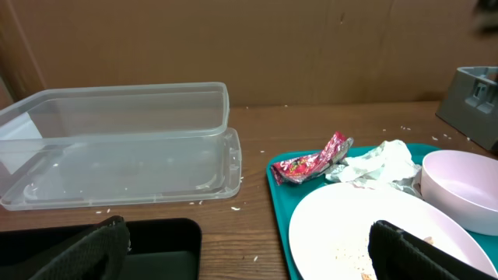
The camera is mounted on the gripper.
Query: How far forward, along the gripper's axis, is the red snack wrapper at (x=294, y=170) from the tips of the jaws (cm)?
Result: 23.8
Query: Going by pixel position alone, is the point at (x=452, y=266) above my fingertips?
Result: no
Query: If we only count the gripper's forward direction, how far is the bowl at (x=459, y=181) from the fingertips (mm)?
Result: 219
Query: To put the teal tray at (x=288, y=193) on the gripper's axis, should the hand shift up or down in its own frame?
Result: down
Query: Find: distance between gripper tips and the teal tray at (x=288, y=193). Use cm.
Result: 26.2
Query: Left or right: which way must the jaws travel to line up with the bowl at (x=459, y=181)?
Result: right
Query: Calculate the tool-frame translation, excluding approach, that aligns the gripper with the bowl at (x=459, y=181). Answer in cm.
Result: 29.3 right, 13.2 down
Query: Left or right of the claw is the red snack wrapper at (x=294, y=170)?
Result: right
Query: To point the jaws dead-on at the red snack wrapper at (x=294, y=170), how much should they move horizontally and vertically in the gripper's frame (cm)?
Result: 6.5 right, 12.7 down
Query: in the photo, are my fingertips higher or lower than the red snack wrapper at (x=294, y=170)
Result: lower
